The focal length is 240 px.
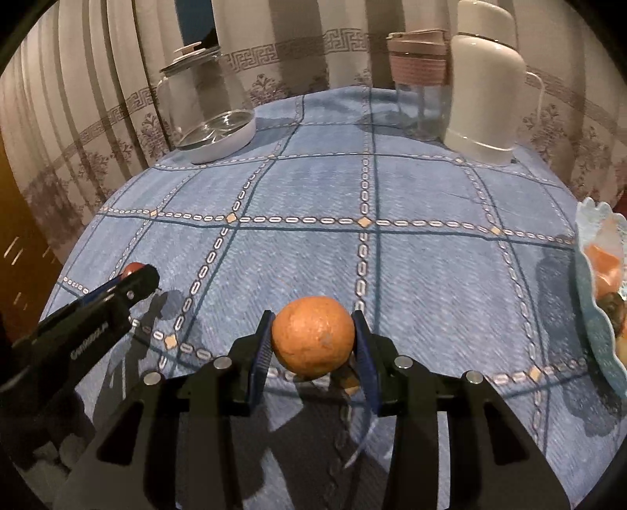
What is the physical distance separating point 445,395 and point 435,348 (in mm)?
68

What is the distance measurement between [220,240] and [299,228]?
76 millimetres

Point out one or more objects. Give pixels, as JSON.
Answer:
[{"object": "scalloped pale-blue basket", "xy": [599, 325]}, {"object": "clear cup", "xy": [419, 79]}, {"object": "white jug", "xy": [486, 86]}]

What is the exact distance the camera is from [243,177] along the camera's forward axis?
27.5 cm

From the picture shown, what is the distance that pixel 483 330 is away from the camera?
0.121 meters

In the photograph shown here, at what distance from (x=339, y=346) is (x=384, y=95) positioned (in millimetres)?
444

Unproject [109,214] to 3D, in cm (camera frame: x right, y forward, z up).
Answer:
(-30.6, 26.7, 6.4)

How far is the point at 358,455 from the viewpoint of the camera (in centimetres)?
9.0

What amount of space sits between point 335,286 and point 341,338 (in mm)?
70

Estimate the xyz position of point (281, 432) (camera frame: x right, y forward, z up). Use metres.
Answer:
(-0.016, 0.104, -0.094)

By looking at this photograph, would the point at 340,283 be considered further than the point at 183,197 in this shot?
No

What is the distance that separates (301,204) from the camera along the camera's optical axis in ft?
0.736

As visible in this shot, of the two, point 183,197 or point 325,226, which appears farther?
point 183,197

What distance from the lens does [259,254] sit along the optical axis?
0.194 metres

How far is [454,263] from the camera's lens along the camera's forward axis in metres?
0.158

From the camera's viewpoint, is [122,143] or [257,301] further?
[122,143]

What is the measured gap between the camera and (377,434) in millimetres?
96

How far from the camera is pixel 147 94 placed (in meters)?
0.382
